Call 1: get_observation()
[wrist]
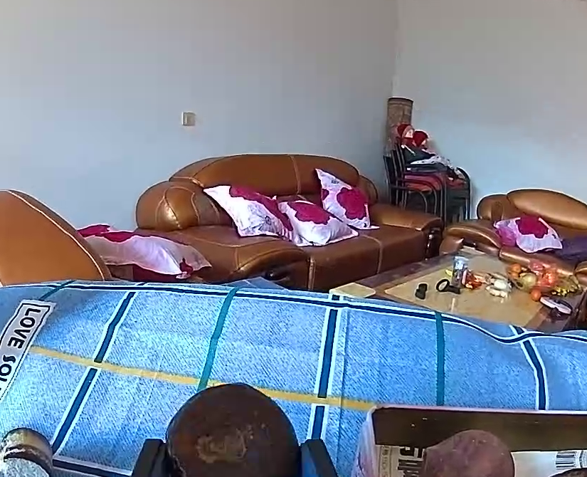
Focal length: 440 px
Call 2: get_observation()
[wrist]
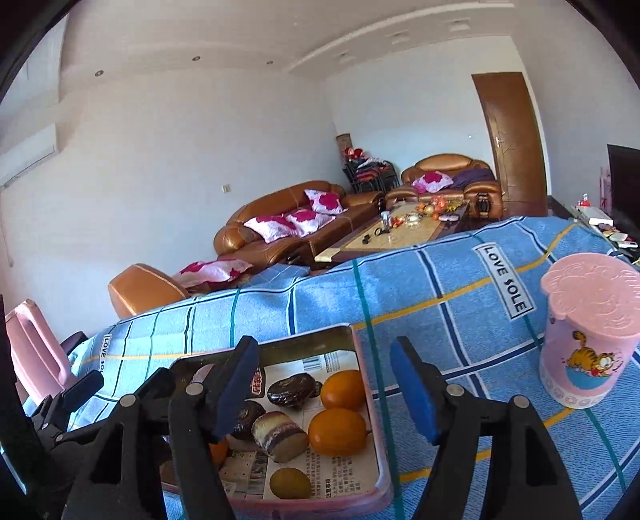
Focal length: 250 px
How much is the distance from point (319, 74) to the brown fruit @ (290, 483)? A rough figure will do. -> around 4.9 meters
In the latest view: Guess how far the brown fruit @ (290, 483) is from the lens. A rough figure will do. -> around 0.1 meters
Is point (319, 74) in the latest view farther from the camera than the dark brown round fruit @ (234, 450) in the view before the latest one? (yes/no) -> yes
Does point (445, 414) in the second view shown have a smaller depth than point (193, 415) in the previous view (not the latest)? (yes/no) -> yes
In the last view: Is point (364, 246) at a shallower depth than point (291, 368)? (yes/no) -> no
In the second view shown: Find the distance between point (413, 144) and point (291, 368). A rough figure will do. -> around 4.1 meters
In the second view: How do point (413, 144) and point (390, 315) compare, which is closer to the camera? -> point (390, 315)
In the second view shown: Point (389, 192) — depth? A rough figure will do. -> around 3.1 meters
